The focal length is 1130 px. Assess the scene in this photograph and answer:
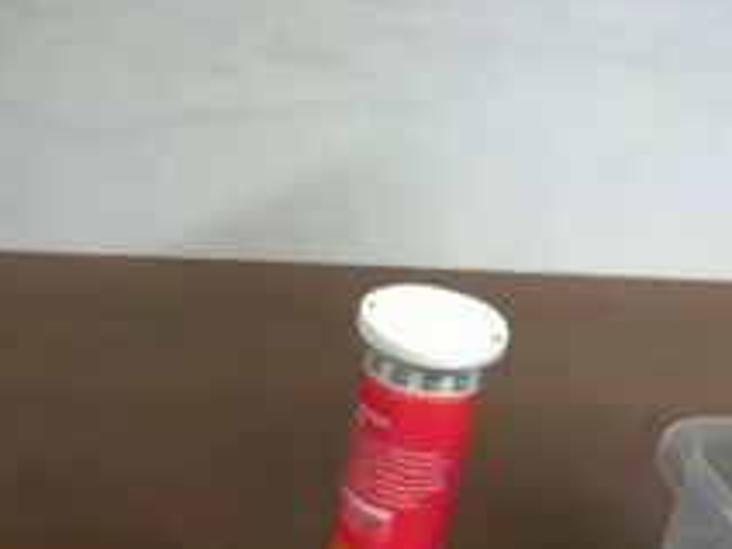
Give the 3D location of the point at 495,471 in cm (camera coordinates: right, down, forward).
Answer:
(5.1, 8.1, 47.3)

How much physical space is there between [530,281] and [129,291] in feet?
0.744

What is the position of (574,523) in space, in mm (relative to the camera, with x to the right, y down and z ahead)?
(78, 96, 447)

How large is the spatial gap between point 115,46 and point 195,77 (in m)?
0.044

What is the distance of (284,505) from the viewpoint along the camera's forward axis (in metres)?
0.425

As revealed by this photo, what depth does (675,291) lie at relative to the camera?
0.678 meters

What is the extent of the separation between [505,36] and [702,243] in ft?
0.569

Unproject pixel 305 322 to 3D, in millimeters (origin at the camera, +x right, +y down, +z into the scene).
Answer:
(-32, 25, 574)

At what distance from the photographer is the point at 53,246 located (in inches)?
24.02

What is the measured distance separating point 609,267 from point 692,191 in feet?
0.192

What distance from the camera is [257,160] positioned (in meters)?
0.616

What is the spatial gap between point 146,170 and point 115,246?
1.85 inches

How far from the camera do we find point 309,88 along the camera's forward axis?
0.606 meters

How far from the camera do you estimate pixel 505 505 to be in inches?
17.70

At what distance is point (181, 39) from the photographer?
1.909 feet

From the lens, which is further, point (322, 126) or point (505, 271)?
point (505, 271)

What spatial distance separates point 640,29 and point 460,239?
13.9 cm

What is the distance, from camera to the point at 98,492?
1.358ft

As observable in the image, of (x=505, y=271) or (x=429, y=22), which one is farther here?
(x=505, y=271)

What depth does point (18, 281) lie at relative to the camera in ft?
1.874
